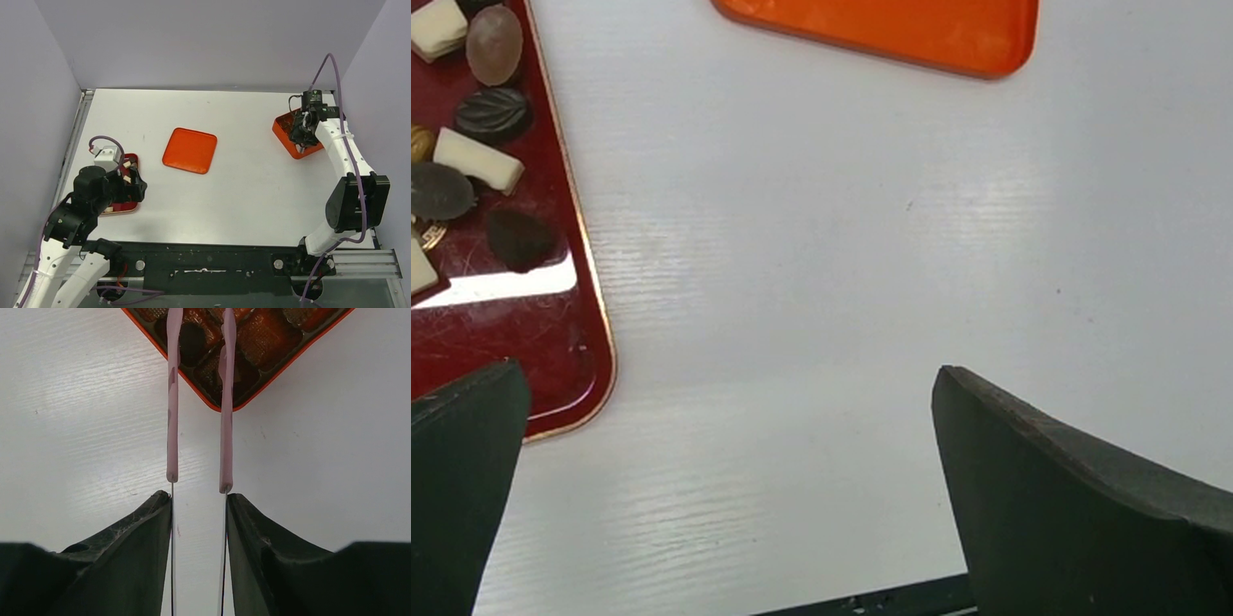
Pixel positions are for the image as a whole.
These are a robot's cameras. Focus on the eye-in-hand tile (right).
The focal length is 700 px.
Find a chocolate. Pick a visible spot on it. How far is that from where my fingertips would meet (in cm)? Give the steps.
Where the fingertips would meet: pixel (730, 376), depth: about 14.9 cm
Chocolate: pixel (429, 190), depth: about 29.8 cm
Ahead = object depth - fingertip depth = 29.8 - 14.9 = 14.9 cm
Right of the fingertips: about -13.4 cm
Down from the fingertips: about -6.3 cm
Total distance = sqrt(ahead^2 + right^2 + down^2) = sqrt(14.9^2 + (-13.4)^2 + (-6.3)^2) = 21.0 cm
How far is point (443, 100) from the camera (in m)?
0.320
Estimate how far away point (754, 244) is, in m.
0.351
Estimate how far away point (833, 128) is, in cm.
36.6
